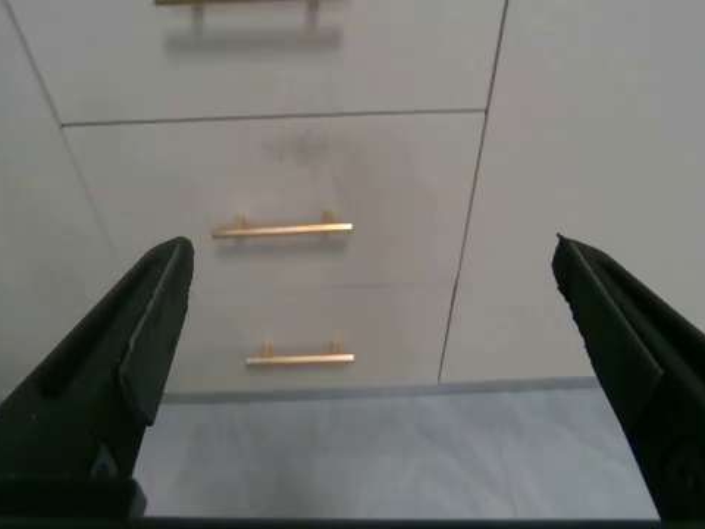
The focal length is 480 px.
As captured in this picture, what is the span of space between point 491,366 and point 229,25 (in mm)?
598

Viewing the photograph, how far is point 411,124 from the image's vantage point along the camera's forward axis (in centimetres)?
45.7

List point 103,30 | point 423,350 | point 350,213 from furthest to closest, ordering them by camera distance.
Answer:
point 423,350
point 350,213
point 103,30

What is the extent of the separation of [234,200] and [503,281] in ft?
1.137

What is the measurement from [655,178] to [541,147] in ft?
0.469

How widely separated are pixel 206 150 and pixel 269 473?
0.529 meters

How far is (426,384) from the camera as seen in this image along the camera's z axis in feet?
2.549

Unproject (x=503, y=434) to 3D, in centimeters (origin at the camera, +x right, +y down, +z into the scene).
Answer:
(24.5, 27.7, 78.7)

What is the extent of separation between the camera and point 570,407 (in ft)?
2.675

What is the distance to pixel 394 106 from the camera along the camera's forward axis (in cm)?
44.3

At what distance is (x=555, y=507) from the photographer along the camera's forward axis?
70.7cm

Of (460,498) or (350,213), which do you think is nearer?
(350,213)

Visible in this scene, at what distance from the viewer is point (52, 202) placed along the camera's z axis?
49.4 centimetres

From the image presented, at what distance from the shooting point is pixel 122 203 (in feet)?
1.634

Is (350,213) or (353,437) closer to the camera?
(350,213)

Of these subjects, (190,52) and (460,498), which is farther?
(460,498)

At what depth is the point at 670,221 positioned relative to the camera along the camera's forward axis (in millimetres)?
565

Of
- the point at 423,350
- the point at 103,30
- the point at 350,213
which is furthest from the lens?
the point at 423,350

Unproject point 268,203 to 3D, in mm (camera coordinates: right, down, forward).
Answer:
(-89, -64, 507)

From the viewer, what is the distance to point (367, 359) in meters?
0.715

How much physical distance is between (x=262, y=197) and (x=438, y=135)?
0.189 meters

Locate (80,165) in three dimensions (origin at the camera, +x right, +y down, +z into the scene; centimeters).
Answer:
(-26.7, -9.7, 46.4)

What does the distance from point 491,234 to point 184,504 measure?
60.4 cm
